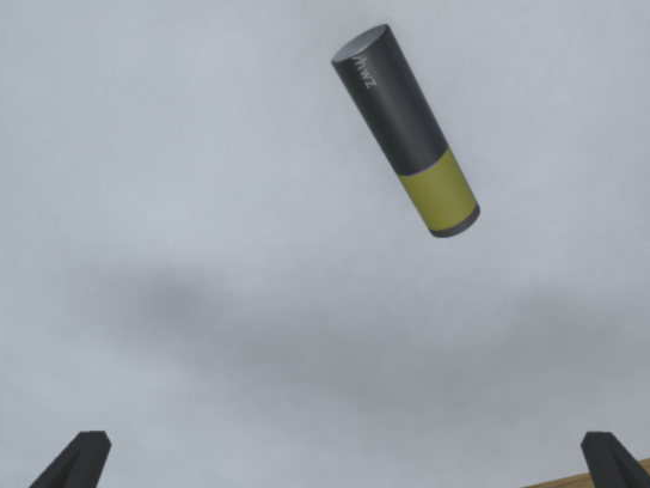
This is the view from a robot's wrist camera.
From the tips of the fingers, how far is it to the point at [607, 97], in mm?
97 mm
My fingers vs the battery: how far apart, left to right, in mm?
right by 13 mm
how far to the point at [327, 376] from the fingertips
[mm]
90 mm
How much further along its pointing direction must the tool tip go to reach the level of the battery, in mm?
53 mm
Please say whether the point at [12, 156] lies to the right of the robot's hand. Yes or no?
no
